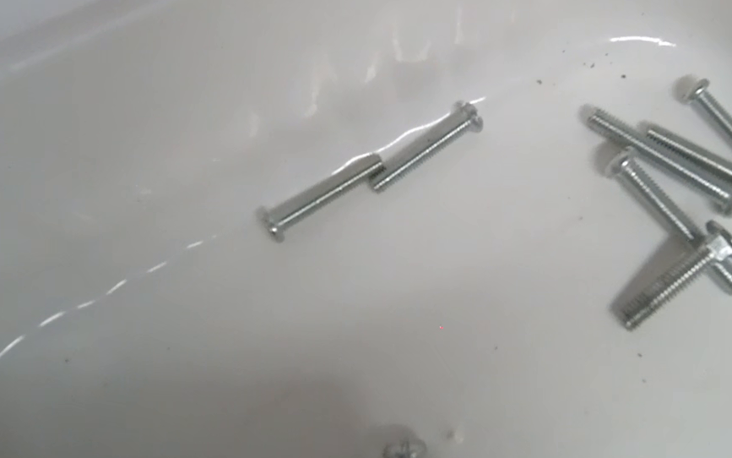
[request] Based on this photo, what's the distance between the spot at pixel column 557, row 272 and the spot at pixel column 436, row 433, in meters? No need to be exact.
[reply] About 0.05 metres.
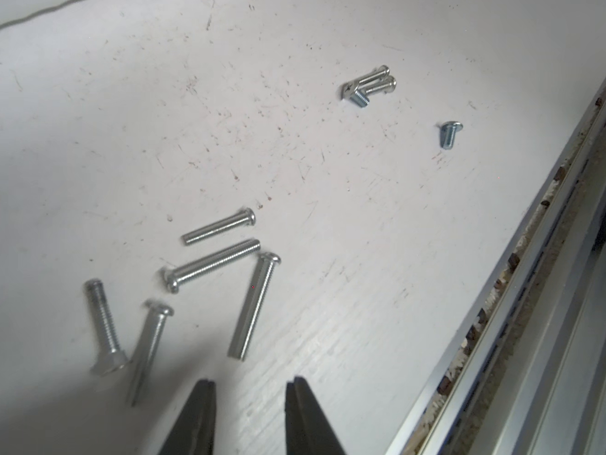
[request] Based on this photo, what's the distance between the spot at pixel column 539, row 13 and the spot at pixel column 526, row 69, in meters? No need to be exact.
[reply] About 0.09 metres.
